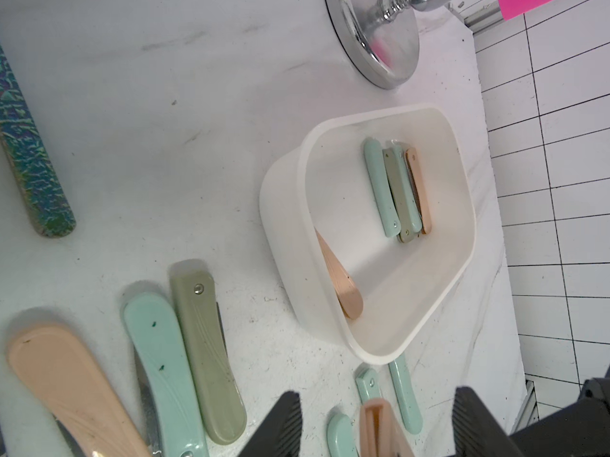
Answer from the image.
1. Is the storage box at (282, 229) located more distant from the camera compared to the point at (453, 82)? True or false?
False.
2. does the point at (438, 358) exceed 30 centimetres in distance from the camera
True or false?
True.
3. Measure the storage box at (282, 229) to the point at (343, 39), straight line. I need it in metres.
0.211 metres.
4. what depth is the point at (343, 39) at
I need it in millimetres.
316 millimetres.
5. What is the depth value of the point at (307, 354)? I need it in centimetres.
26.0 centimetres.
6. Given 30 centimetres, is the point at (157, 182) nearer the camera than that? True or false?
True.
